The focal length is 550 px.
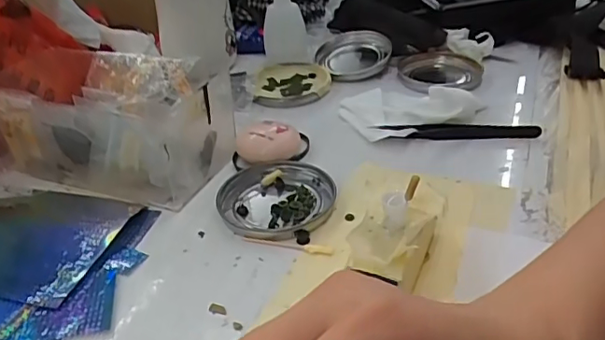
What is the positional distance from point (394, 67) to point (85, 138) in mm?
306

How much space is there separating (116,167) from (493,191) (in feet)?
0.85

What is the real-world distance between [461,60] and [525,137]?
153mm

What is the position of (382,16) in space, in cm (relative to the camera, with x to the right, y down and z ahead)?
(7.9, -15.2, 54.4)

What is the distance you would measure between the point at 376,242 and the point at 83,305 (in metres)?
0.17

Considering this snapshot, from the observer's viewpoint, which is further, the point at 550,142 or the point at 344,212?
the point at 550,142

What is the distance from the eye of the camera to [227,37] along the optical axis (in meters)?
0.55

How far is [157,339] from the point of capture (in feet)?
0.94

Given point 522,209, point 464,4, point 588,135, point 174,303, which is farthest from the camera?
point 464,4

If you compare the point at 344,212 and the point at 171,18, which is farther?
the point at 171,18

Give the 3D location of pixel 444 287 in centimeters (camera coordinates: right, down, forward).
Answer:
(7.9, 6.5, 30.7)

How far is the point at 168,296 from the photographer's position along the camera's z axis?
0.31 m

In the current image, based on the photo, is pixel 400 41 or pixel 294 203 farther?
pixel 400 41

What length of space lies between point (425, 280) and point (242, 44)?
392 millimetres

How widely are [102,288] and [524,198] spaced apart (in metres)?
0.27

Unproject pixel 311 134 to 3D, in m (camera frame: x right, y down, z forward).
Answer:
(0.008, -0.032, 0.486)

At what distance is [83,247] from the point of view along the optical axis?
0.34 metres

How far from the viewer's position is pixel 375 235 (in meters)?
0.29

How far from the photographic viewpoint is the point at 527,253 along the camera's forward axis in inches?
12.80

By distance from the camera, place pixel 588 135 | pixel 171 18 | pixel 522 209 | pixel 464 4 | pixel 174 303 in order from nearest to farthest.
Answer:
pixel 174 303 → pixel 522 209 → pixel 588 135 → pixel 171 18 → pixel 464 4

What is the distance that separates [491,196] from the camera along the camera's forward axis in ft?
1.22

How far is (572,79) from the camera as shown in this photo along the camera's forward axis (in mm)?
491

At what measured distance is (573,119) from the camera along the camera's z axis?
43.6 centimetres
